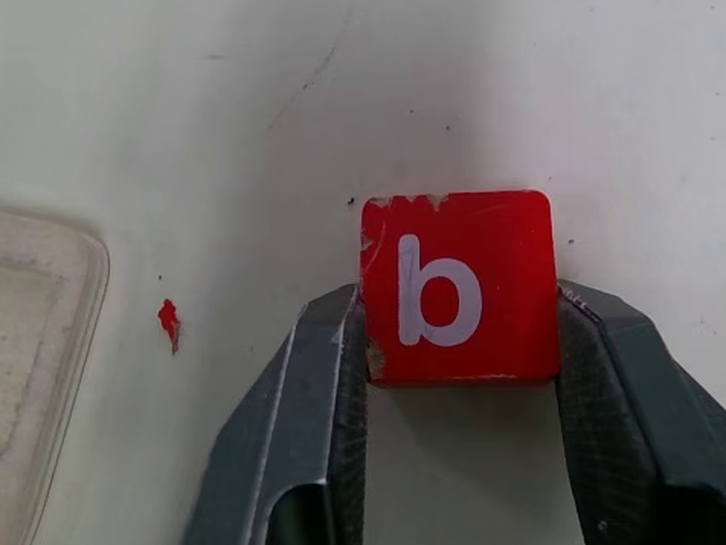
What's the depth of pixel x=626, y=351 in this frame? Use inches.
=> Depth: 2.8 inches.
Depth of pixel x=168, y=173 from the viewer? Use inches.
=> Depth: 4.6 inches.
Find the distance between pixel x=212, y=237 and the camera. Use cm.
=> Its depth is about 11.3 centimetres.
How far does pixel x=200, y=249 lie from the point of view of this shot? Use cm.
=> Looks like 11.3 centimetres.
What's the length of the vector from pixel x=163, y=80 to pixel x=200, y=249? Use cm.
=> It comes to 3.6 centimetres.
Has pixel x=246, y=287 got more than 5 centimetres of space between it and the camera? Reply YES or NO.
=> YES
